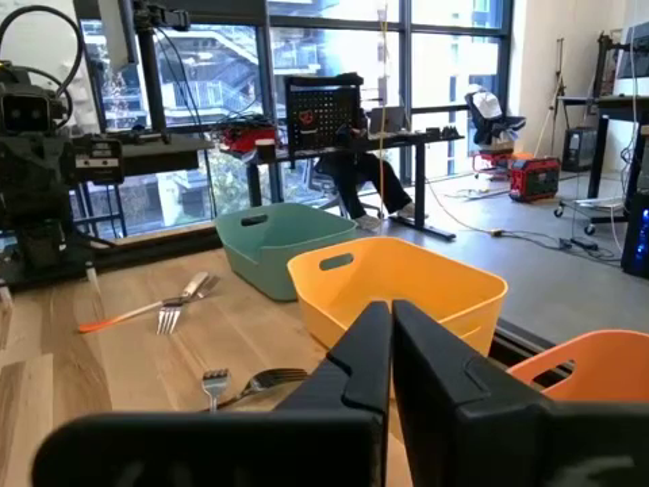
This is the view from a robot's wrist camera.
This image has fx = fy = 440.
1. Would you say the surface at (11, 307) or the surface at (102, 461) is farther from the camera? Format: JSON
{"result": "surface at (11, 307)"}
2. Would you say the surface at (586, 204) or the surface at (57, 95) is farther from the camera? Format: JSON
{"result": "surface at (586, 204)"}
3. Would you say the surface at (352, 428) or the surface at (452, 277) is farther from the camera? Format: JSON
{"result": "surface at (452, 277)"}
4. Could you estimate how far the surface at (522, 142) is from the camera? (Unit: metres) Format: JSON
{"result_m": 4.693}
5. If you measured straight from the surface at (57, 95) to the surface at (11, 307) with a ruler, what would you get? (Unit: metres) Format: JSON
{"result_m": 0.281}
